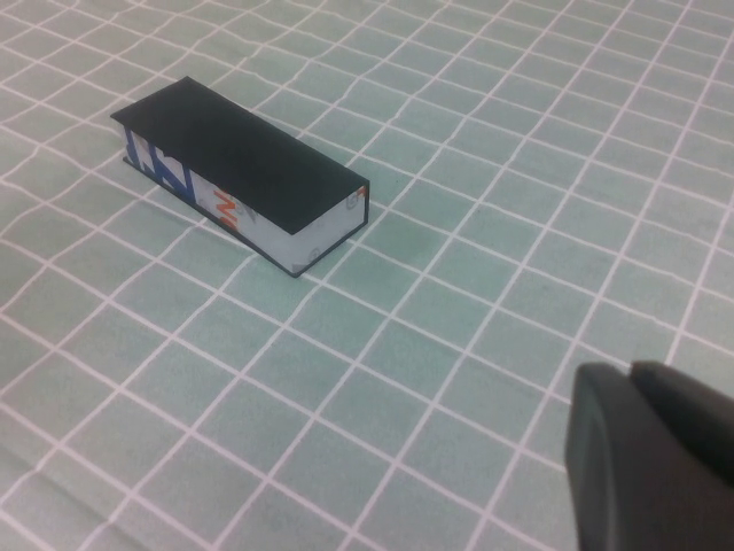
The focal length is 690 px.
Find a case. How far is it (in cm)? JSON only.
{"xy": [241, 172], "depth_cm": 43.4}
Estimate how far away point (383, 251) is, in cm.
44.4
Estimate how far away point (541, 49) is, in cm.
61.4
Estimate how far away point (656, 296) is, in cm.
42.4
